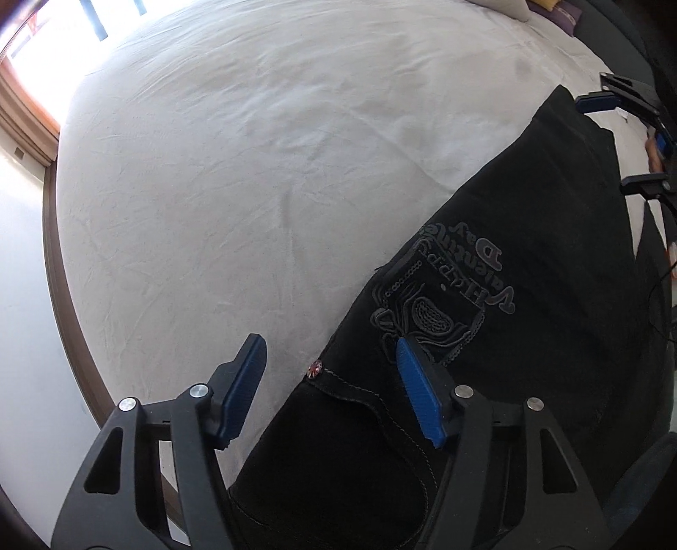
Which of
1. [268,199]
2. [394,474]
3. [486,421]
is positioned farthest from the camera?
[268,199]

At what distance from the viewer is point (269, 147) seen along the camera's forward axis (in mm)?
147

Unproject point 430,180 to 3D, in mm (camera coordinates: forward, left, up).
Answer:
(147, -59, 59)

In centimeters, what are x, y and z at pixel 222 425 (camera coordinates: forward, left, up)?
(6.2, 3.3, -4.4)

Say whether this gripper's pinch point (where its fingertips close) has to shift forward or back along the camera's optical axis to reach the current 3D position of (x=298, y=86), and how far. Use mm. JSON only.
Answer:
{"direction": "forward", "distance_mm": 39}

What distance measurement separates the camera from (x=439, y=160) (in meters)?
0.153

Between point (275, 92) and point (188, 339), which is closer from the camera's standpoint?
point (188, 339)

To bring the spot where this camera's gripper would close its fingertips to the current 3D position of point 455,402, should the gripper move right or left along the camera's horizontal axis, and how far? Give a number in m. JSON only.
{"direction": "right", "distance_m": 0.038}

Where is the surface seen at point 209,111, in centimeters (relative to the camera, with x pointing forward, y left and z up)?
(15.8, 9.9, 12.9)

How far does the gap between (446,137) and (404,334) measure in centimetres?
14.7

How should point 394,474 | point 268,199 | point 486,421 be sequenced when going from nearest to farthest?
point 486,421, point 394,474, point 268,199

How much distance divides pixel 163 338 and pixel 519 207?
236 mm

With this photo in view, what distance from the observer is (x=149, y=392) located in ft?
0.344

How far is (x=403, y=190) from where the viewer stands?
0.470 feet

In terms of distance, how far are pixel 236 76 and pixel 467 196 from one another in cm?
21.9

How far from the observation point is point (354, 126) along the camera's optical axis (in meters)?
0.156

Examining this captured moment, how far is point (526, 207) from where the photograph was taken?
0.144 m

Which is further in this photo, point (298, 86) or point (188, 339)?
point (298, 86)

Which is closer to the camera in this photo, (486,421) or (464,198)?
(486,421)

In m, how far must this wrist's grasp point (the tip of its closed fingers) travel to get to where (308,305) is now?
0.025

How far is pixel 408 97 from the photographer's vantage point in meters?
0.173

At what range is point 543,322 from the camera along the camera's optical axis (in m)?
0.125

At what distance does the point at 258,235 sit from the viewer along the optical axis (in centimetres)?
13.1

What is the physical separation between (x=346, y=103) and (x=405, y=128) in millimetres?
47

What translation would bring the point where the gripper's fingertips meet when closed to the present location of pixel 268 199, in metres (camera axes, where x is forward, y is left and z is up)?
(0.006, 0.037, 0.077)

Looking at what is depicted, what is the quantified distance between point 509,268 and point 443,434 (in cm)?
11.5

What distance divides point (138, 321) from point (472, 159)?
24.2cm
